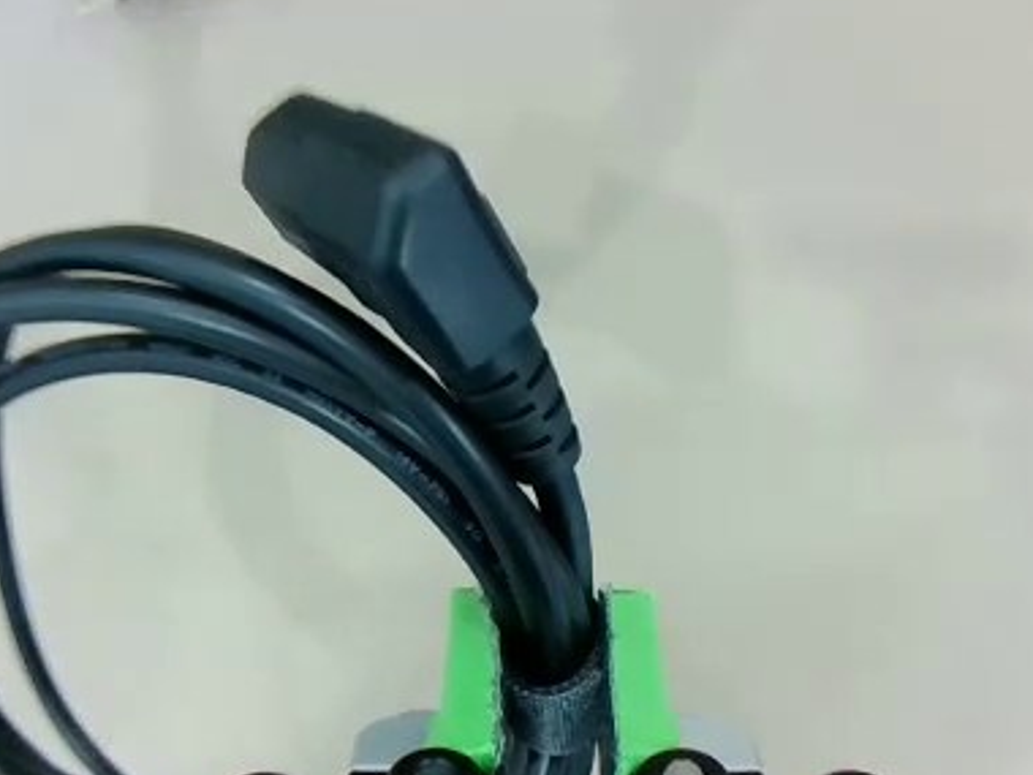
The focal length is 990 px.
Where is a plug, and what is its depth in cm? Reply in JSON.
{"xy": [362, 191], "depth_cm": 9.8}
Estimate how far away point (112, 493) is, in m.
0.293
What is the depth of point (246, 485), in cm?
29.8
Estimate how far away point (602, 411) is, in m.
0.301
